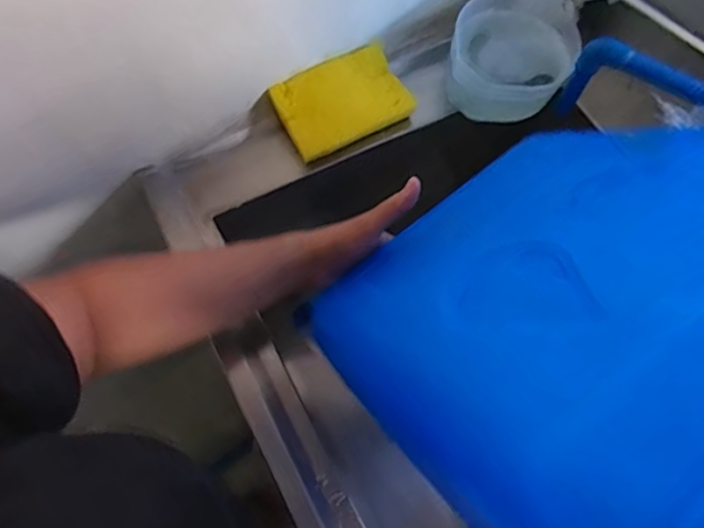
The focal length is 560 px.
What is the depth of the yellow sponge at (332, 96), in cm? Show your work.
Edges: (283, 128), (395, 76)
True span ~ 14.5 cm
Span in pixels = sqrt((395 - 283)**2 + (128 - 76)**2) = 123 px
Depth = focal length * true span / span in pixels = 560 * 14.5 / 123 = 66.0 cm
